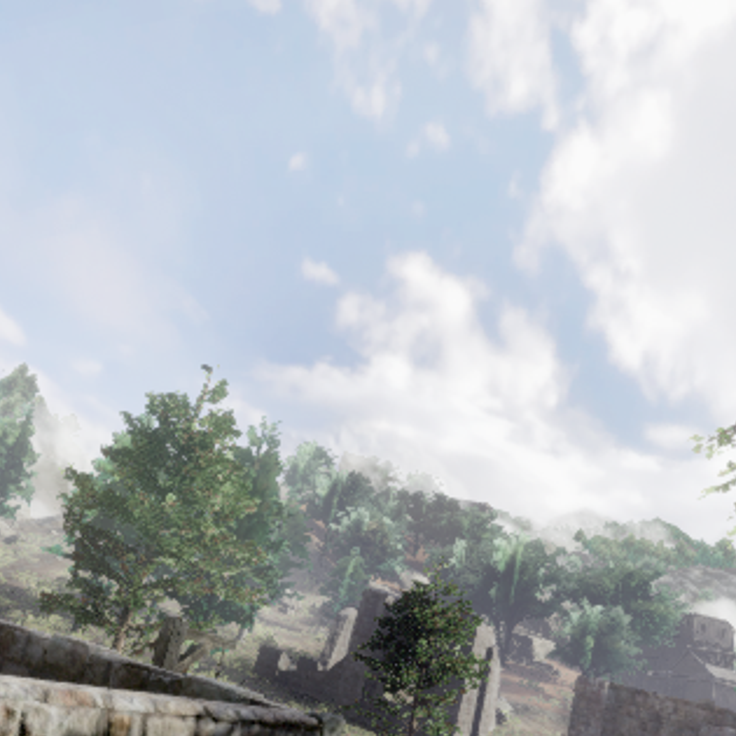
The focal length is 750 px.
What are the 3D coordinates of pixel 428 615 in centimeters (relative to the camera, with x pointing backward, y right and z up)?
(-2491, 204, -863)

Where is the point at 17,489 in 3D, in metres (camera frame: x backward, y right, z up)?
(-58.54, -28.51, -10.16)

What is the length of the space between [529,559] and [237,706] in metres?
71.5

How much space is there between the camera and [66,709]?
13.7 feet

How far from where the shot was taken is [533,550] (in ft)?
241

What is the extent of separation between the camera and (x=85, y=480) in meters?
20.9

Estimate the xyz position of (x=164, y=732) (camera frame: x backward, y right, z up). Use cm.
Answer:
(-490, -143, -257)

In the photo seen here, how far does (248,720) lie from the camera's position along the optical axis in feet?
18.8

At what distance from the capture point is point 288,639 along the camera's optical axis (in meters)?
56.1

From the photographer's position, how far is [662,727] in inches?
1201

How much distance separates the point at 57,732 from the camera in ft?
13.5

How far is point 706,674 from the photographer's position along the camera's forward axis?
73954 millimetres

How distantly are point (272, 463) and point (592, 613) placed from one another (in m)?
39.8

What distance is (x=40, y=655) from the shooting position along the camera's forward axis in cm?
851

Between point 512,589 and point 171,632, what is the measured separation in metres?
66.1
